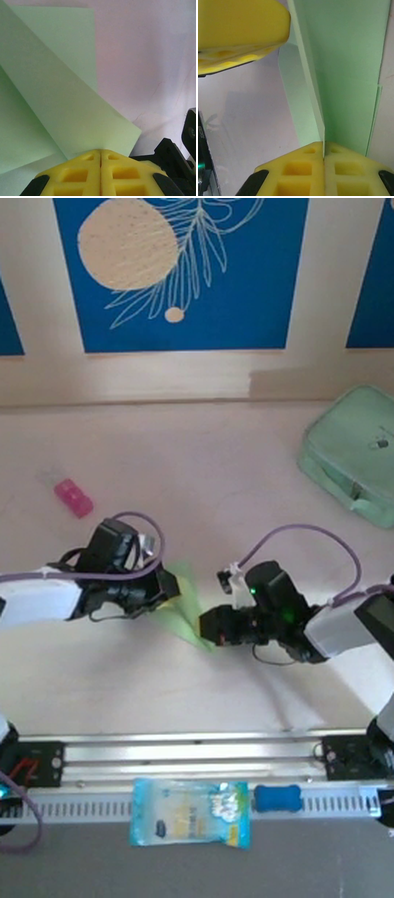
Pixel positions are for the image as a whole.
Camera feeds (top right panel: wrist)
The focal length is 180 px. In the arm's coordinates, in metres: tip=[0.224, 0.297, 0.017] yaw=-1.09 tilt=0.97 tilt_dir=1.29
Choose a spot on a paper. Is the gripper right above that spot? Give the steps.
Paper: pixel (351, 64)
Spot straight below the gripper: (334, 148)
Gap right in the image ~ 0.016 m
Gap up in the image ~ 0.045 m
Image right, in the arm's axes = (cos(yaw), sin(yaw)) = (cos(-1.09), sin(-1.09)) = (0.462, -0.887)
Image up, in the arm's axes = (-sin(yaw), cos(yaw)) = (0.887, 0.462)
Move = gap right * image right + gap up * image up = 0.016 * (0.462, -0.887) + 0.045 * (0.887, 0.462) = (0.047, 0.007) m
Target = tip + move = (0.224, 0.297) + (0.047, 0.007) = (0.271, 0.304) m
Distance to move = sqrt(0.047**2 + 0.007**2) = 0.048 m
Lined up (within 0.02 m)? 0.048 >= 0.02, so no
